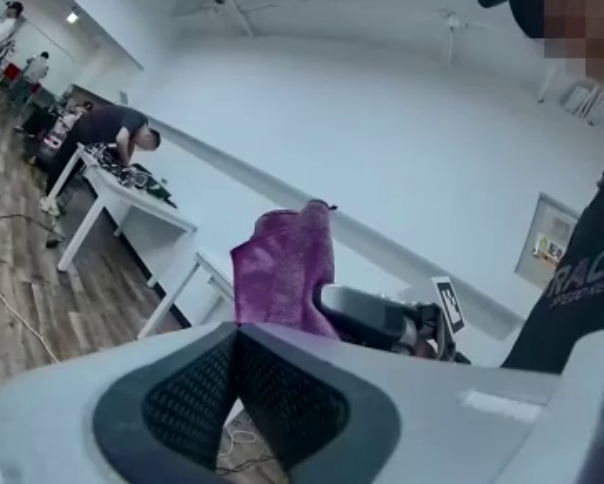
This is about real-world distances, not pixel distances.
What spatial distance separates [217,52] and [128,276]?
116.77 inches

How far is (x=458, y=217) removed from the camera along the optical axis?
1.525 meters

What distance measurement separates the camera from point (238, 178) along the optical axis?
2145mm

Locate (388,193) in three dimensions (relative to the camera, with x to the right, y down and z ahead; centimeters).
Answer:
(57.9, -30.5, 167.1)

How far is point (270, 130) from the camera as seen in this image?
2025 mm

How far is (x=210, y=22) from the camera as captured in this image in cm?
244.8

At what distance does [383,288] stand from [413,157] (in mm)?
893

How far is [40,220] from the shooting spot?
1393mm

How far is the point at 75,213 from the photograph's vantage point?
200.1 cm

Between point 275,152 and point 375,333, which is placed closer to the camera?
point 375,333

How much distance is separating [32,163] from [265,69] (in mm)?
3138

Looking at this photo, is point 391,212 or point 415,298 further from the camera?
point 391,212

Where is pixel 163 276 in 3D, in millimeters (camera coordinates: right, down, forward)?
(-1263, 366, 2118)

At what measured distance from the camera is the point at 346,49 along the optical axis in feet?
6.670

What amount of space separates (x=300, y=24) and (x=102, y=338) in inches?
130.02

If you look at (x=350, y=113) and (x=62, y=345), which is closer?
(x=62, y=345)

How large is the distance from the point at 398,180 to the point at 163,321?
2041 millimetres

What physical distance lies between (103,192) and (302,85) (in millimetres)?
1910

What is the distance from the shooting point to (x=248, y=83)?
224.3 cm

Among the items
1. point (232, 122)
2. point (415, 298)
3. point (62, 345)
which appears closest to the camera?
point (415, 298)

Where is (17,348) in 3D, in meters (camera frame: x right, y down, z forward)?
(-1.165, 0.545, 0.627)

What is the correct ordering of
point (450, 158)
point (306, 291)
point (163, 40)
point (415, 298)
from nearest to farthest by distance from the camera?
point (306, 291), point (415, 298), point (450, 158), point (163, 40)

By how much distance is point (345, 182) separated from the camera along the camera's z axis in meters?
1.764
